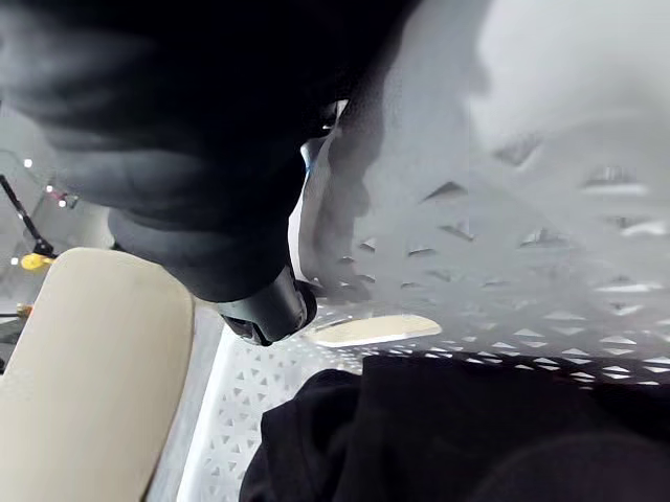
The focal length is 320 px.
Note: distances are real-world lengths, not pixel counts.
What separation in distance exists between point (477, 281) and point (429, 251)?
16 millimetres

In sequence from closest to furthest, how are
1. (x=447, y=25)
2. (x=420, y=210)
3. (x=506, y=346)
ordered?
1. (x=447, y=25)
2. (x=420, y=210)
3. (x=506, y=346)

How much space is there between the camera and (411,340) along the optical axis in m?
0.117

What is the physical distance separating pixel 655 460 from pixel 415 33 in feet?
0.381

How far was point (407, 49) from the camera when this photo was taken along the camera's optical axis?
0.138 feet

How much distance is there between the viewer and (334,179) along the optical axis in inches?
2.60

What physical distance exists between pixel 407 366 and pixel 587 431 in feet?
0.190

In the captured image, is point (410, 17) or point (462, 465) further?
point (462, 465)

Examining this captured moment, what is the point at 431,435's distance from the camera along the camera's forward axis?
107mm

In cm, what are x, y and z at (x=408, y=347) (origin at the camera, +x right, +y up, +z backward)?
(3.3, -3.3, -12.4)

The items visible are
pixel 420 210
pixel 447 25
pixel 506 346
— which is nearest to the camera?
pixel 447 25

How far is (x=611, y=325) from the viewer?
0.074 metres

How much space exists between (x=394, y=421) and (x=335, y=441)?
1.06 inches

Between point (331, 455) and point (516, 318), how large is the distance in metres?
0.084

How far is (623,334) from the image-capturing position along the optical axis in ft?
0.245

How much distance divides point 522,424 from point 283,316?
0.085m

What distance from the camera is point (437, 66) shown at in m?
0.042

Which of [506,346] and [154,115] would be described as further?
[506,346]

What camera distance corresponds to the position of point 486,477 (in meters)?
0.097

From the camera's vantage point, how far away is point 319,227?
0.258 ft

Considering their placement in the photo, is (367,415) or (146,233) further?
(367,415)

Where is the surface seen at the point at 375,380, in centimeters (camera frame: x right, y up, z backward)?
(2.0, -4.8, -12.8)

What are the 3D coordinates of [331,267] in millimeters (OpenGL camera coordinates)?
(1, -1, -87)
